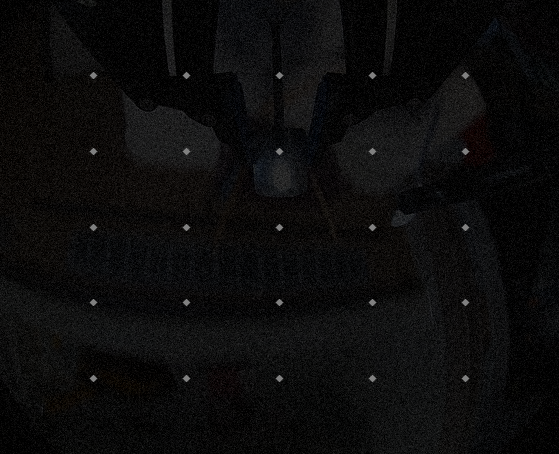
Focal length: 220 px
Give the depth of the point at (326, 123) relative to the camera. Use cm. 8.1
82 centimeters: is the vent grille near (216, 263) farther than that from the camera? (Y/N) N.
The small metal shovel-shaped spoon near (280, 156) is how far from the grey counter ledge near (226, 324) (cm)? 25.2
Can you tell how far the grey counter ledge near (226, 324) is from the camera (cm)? 27.3
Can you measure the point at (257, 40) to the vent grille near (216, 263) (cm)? 32.2
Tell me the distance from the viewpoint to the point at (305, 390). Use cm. 74.2
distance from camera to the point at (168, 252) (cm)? 30.7
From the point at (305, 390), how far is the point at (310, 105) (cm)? 105.2
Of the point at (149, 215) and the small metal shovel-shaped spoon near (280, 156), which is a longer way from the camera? point at (149, 215)
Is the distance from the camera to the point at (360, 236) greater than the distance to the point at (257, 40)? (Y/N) Y.
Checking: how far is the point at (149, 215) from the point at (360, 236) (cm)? 43.9
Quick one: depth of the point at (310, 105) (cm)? 28.4
